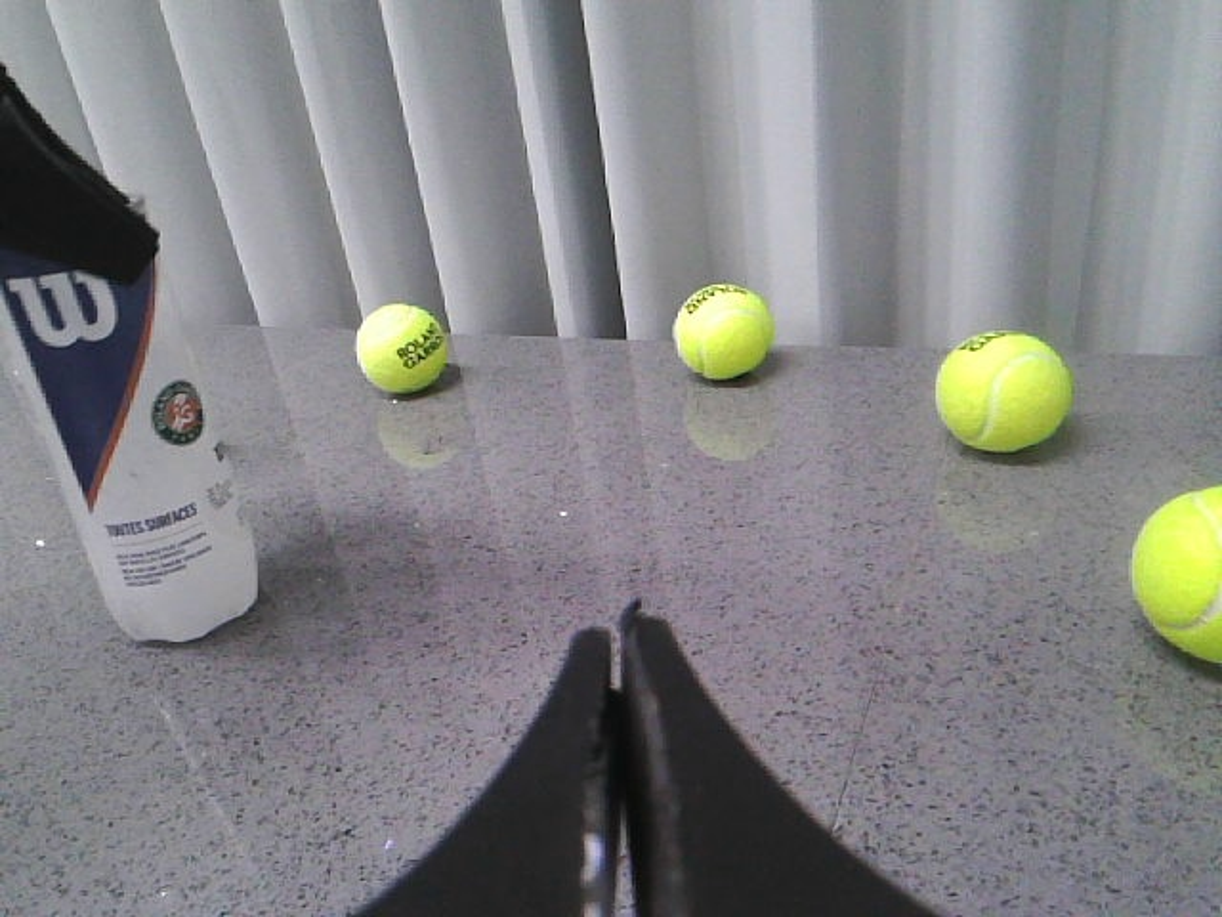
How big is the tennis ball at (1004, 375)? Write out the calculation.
Physical size ≈ 6.4 cm
Edge pixels: (1004, 331), (1004, 451)
Size in pixels = 451 - 331 = 120 px
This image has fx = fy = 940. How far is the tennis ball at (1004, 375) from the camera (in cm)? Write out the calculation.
Depth = focal length · physical size / size in pixels = 940 · 6.4 / 120 = 50.1 cm
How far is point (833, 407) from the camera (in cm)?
60.7
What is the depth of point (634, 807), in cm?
9.3
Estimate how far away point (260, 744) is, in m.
0.399
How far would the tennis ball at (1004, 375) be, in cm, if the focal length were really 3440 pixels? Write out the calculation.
Depth = focal length · physical size / size in pixels = 3440 · 6.4 / 120 = 183.5 cm
